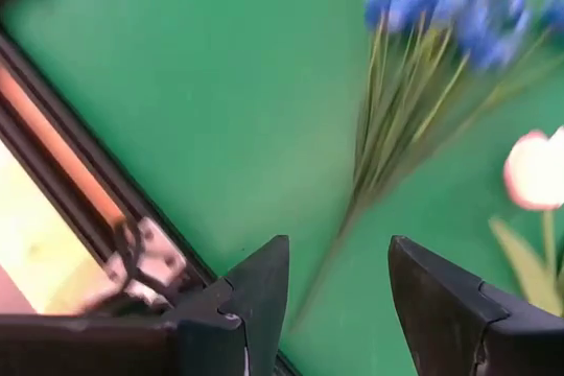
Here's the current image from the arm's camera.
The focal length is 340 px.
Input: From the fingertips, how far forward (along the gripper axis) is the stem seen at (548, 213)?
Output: 11.1 cm
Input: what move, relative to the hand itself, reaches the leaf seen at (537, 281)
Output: right: 14.9 cm, down: 7.7 cm and forward: 9.3 cm
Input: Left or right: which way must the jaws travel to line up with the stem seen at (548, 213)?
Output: right
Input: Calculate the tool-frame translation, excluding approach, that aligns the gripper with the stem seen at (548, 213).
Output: right: 15.9 cm and down: 3.6 cm
